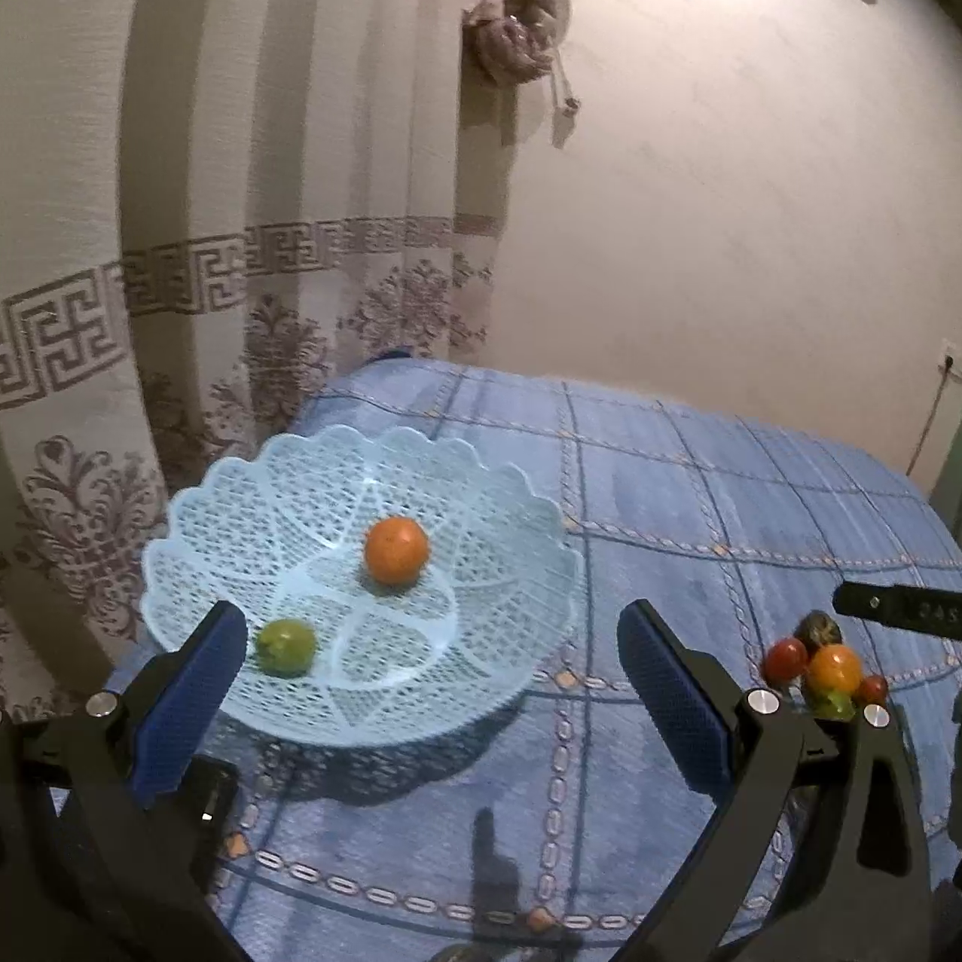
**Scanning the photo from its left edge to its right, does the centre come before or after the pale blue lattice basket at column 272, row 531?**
after

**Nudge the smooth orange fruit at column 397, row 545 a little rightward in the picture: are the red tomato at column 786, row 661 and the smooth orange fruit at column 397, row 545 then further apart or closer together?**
closer together

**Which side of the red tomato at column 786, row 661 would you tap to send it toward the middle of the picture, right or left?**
right

